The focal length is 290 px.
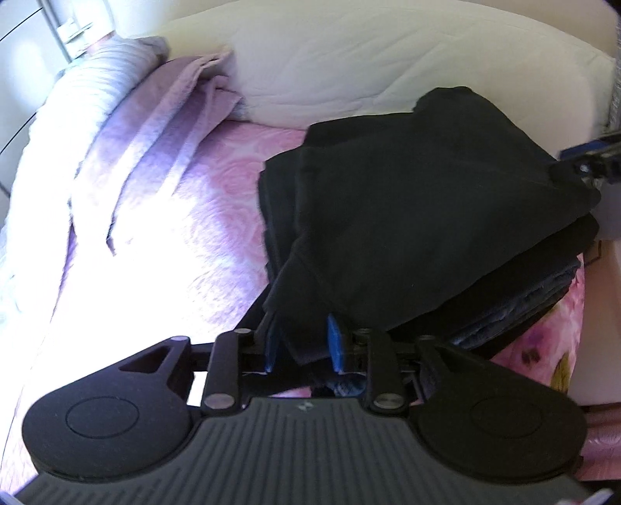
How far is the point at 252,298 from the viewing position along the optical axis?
40.5 centimetres

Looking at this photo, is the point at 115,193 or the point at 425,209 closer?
the point at 425,209

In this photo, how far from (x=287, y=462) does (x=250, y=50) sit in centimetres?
59.5

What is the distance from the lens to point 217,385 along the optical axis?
0.217ft

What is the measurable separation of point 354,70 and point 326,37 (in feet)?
0.251

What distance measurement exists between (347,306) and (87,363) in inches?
20.38

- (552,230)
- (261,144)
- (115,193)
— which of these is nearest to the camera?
(552,230)

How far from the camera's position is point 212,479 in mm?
36

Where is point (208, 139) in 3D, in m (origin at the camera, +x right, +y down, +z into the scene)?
(-0.211, -0.237, 0.584)

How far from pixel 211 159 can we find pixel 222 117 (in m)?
0.100

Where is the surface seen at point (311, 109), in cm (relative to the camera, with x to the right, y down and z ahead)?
(1.2, -24.9, 48.6)

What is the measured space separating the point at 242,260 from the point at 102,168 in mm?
310

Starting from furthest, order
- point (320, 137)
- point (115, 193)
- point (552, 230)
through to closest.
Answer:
point (115, 193) → point (320, 137) → point (552, 230)

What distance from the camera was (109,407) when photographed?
0.048 m

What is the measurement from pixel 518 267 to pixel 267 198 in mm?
233

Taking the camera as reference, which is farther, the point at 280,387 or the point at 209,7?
the point at 209,7

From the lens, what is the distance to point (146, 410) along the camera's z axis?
5.0 cm

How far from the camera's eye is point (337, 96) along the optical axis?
17.32 inches

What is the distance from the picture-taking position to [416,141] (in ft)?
0.857

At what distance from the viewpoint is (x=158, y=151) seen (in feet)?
1.568

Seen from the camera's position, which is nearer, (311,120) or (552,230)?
(552,230)

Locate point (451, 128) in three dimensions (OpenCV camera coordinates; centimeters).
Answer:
(15.7, -12.6, 26.1)

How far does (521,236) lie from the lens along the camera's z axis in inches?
6.60
